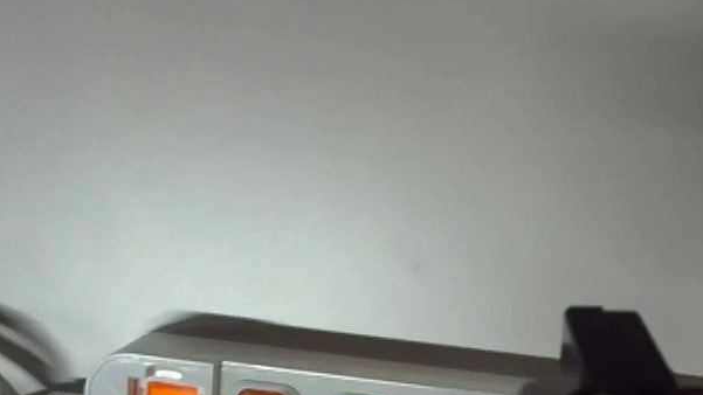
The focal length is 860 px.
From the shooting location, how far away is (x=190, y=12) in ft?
1.26

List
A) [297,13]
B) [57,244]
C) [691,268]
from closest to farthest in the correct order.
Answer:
[691,268] → [297,13] → [57,244]

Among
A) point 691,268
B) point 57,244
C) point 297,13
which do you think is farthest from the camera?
point 57,244

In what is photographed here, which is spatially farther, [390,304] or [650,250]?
[390,304]

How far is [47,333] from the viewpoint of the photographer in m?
0.41

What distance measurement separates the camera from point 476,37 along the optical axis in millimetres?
362

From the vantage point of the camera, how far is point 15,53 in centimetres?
40.1

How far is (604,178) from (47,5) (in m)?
0.25

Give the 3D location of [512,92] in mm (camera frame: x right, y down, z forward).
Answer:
(68, -44, 360)

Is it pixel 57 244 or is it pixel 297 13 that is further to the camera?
pixel 57 244

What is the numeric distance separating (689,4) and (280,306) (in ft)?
0.71

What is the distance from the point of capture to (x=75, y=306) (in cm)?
40.7

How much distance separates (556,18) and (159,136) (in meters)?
0.18

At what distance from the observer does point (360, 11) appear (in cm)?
37.0

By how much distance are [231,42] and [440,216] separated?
0.381ft

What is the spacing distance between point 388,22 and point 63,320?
0.20m

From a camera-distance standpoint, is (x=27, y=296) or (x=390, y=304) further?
(x=27, y=296)

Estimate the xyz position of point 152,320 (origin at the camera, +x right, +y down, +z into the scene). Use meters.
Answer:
(-0.089, 0.057, 0.401)

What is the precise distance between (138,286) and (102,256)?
2.1cm

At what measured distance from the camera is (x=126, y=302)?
40.2cm

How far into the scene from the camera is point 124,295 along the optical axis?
402 millimetres

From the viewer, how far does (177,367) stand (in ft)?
1.18

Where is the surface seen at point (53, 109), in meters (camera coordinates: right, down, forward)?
(-0.129, -0.038, 0.401)
